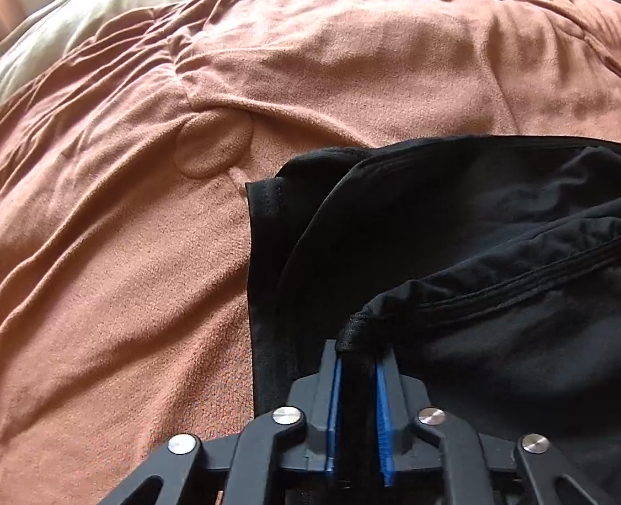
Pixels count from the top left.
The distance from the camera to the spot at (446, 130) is 18 cm.
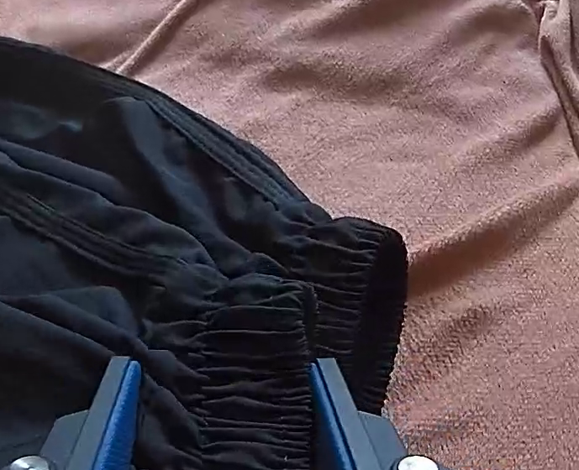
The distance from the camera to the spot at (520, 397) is 16 cm.
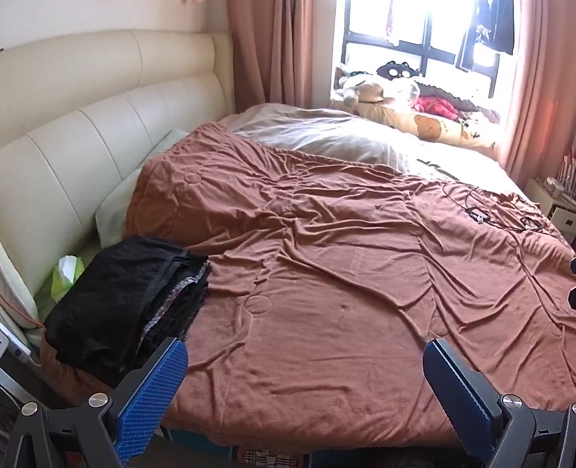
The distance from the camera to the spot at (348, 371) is 44 cm.
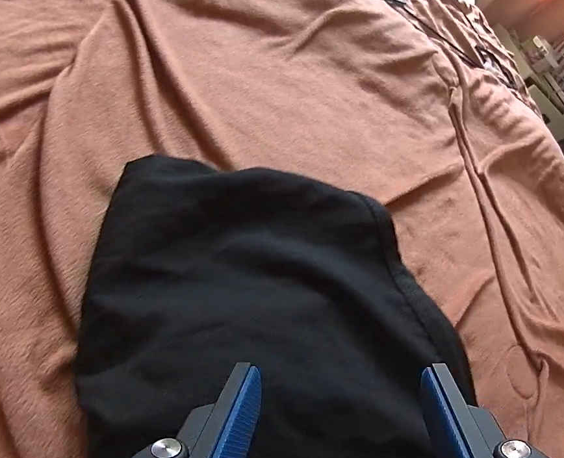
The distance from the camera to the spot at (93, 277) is 15 cm.
